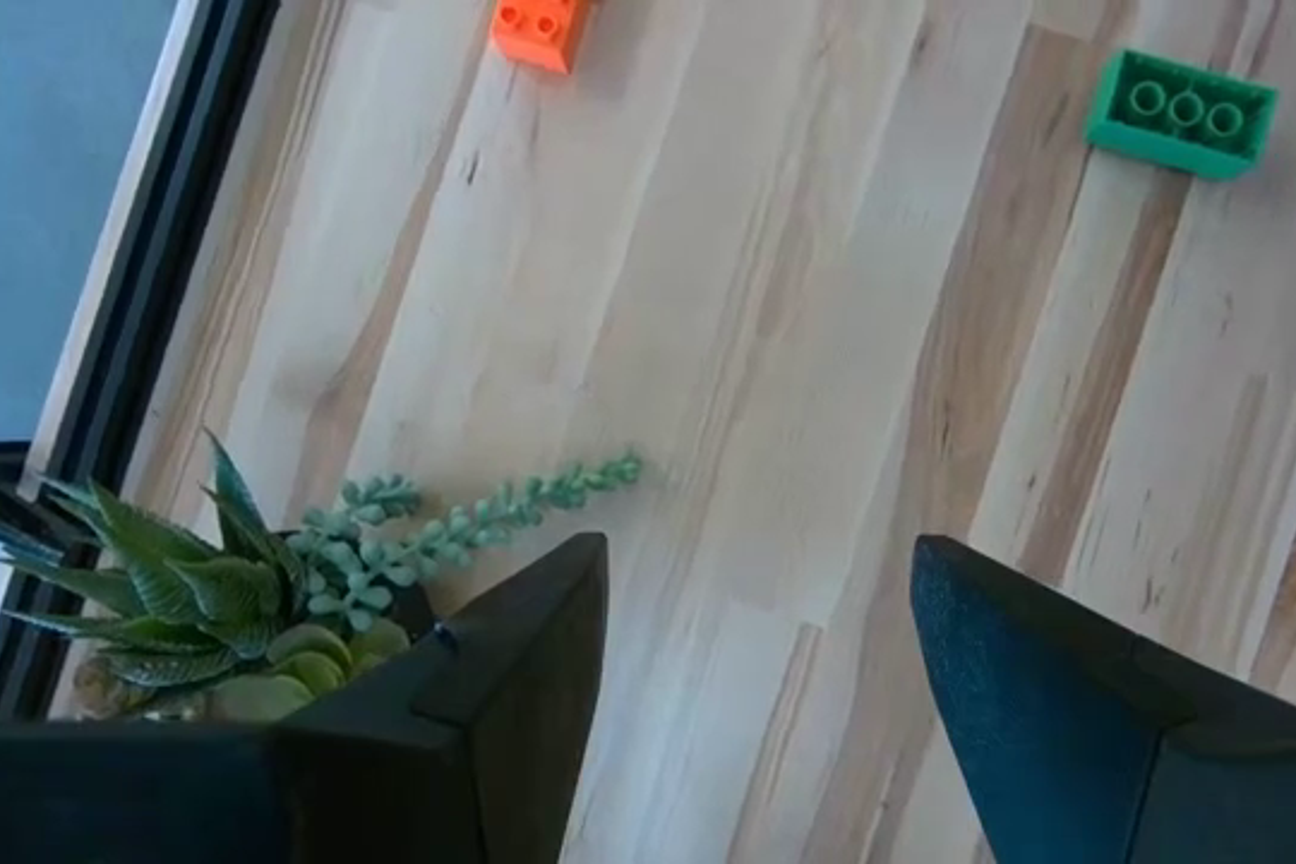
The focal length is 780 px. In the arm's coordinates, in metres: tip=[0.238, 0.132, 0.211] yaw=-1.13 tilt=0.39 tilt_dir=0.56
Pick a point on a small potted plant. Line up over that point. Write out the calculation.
Small potted plant: pixel (248, 622)
Where the gripper would land: (756, 504)
Error right in the picture ≈ -0.164 m
Error up in the picture ≈ -0.034 m
Picture right, in the arm's axes = (cos(yaw), sin(yaw)) = (cos(-1.13), sin(-1.13)) = (0.427, -0.904)
Picture up, in the arm's axes = (-sin(yaw), cos(yaw)) = (0.904, 0.427)
Move = error right × picture right + error up × picture up = -0.164 × (0.427, -0.904) + (-0.034) × (0.904, 0.427) = (-0.101, 0.134) m
New position = tip + move = (0.238, 0.132) + (-0.101, 0.134) = (0.137, 0.266) m
Distance to move = √((-0.101)² + 0.134²) = 0.168 m
Lined up to begin with (within 0.02 m)? 0.168 ≥ 0.02, so no
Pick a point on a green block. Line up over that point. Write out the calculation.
Green block: pixel (1174, 116)
Where the gripper would land: (756, 504)
Error right in the picture ≈ 0.170 m
Error up in the picture ≈ 0.156 m
Picture right, in the arm's axes = (cos(yaw), sin(yaw)) = (cos(-1.13), sin(-1.13)) = (0.427, -0.904)
Picture up, in the arm's axes = (-sin(yaw), cos(yaw)) = (0.904, 0.427)
Move = error right × picture right + error up × picture up = 0.170 × (0.427, -0.904) + 0.156 × (0.904, 0.427) = (0.214, -0.087) m
New position = tip + move = (0.238, 0.132) + (0.214, -0.087) = (0.452, 0.045) m
Distance to move = √(0.214² + (-0.087)²) = 0.231 m
Lined up to begin with (within 0.02 m)? 0.231 ≥ 0.02, so no
